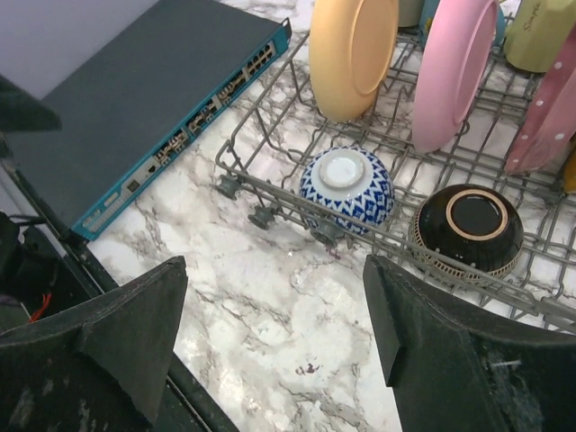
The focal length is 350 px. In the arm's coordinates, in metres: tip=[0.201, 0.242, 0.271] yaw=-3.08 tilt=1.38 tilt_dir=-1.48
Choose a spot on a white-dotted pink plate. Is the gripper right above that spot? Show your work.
White-dotted pink plate: pixel (549, 128)
Going straight down, the gripper lands at: (338, 354)
Error right in the image ~ 0.198 m
Error up in the image ~ 0.145 m
Image right, in the arm's axes = (cos(yaw), sin(yaw)) = (cos(-3.08), sin(-3.08)) = (-0.998, -0.062)
Image up, in the arm's axes = (-sin(yaw), cos(yaw)) = (0.062, -0.998)
Move = error right * image right + error up * image up = 0.198 * (-0.998, -0.062) + 0.145 * (0.062, -0.998) = (-0.189, -0.157) m
Goal = tip + move = (0.201, 0.242) + (-0.189, -0.157) = (0.012, 0.085) m
Length of the move = sqrt((-0.189)**2 + (-0.157)**2) = 0.246 m
Lined up (within 0.02 m)? 0.246 >= 0.02, so no
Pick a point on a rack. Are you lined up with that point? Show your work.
Rack: pixel (263, 164)
Going straight down, the gripper lands at: (338, 354)
Error right in the image ~ -0.085 m
Error up in the image ~ 0.258 m
Image right, in the arm's axes = (cos(yaw), sin(yaw)) = (cos(-3.08), sin(-3.08)) = (-0.998, -0.062)
Image up, in the arm's axes = (-sin(yaw), cos(yaw)) = (0.062, -0.998)
Move = error right * image right + error up * image up = -0.085 * (-0.998, -0.062) + 0.258 * (0.062, -0.998) = (0.101, -0.252) m
Goal = tip + move = (0.201, 0.242) + (0.101, -0.252) = (0.302, -0.010) m
Length of the move = sqrt(0.101**2 + (-0.252)**2) = 0.271 m
Lined up (within 0.02 m)? 0.271 >= 0.02, so no
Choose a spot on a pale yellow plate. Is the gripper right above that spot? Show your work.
Pale yellow plate: pixel (353, 31)
Going straight down, the gripper lands at: (338, 354)
Error right in the image ~ 0.055 m
Error up in the image ~ 0.296 m
Image right, in the arm's axes = (cos(yaw), sin(yaw)) = (cos(-3.08), sin(-3.08)) = (-0.998, -0.062)
Image up, in the arm's axes = (-sin(yaw), cos(yaw)) = (0.062, -0.998)
Move = error right * image right + error up * image up = 0.055 * (-0.998, -0.062) + 0.296 * (0.062, -0.998) = (-0.037, -0.299) m
Goal = tip + move = (0.201, 0.242) + (-0.037, -0.299) = (0.164, -0.057) m
Length of the move = sqrt((-0.037)**2 + (-0.299)**2) = 0.301 m
Lined up (within 0.02 m)? 0.301 >= 0.02, so no
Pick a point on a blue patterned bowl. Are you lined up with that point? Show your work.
Blue patterned bowl: pixel (346, 180)
Going straight down, the gripper lands at: (338, 354)
Error right in the image ~ 0.029 m
Error up in the image ~ 0.168 m
Image right, in the arm's axes = (cos(yaw), sin(yaw)) = (cos(-3.08), sin(-3.08)) = (-0.998, -0.062)
Image up, in the arm's axes = (-sin(yaw), cos(yaw)) = (0.062, -0.998)
Move = error right * image right + error up * image up = 0.029 * (-0.998, -0.062) + 0.168 * (0.062, -0.998) = (-0.019, -0.169) m
Goal = tip + move = (0.201, 0.242) + (-0.019, -0.169) = (0.182, 0.073) m
Length of the move = sqrt((-0.019)**2 + (-0.169)**2) = 0.170 m
Lined up (within 0.02 m)? 0.170 >= 0.02, so no
